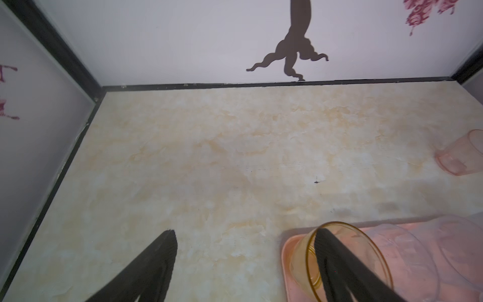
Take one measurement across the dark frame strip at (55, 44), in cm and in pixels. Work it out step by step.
True size ≈ 4.2 cm
Edge pixels: (48, 51), (62, 39)
Size in the image = √((62 − 48)² + (51 − 39)²) = 18 px
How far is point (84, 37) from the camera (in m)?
0.42
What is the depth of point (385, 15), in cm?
44.8
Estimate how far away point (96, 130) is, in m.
0.42
